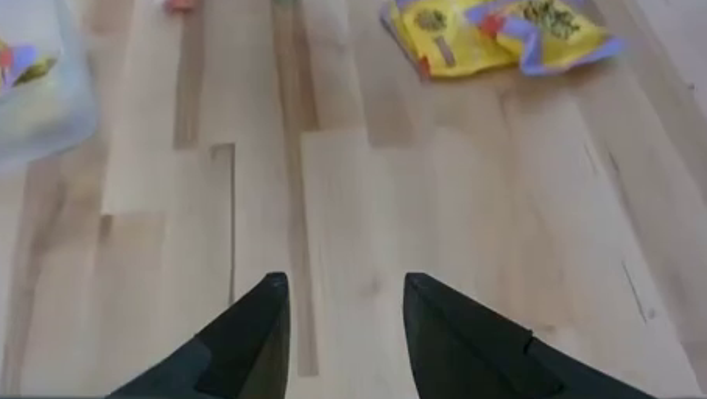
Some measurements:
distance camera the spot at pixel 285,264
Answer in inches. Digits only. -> 11.2
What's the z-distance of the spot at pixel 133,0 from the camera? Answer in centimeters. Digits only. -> 41.0
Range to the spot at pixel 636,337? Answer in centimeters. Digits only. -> 26.0
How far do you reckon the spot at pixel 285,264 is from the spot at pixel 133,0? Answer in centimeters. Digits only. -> 28.2
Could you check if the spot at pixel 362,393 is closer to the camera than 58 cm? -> yes
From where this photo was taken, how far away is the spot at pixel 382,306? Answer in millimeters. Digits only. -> 272
